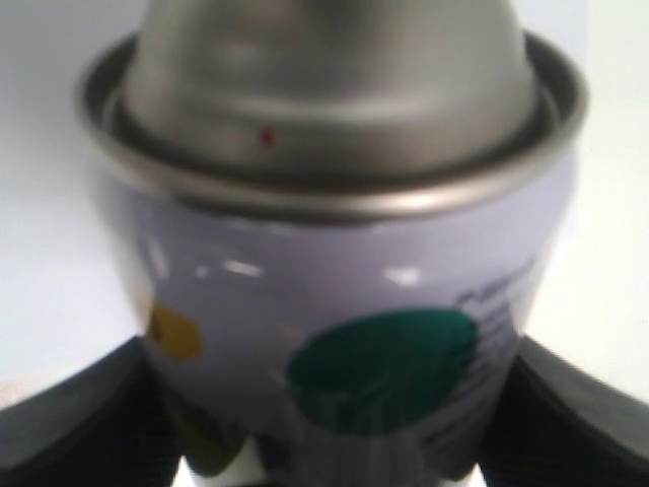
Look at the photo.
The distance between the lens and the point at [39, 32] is 135 mm.
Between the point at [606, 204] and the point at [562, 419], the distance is 161 mm.
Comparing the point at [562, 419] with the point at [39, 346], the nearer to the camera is the point at [562, 419].
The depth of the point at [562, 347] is 222 mm.
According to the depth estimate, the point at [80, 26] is 138 mm from the camera.
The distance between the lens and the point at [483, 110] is 220 mm.
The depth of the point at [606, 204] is 210 mm.
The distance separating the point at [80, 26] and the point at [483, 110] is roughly 159 mm.
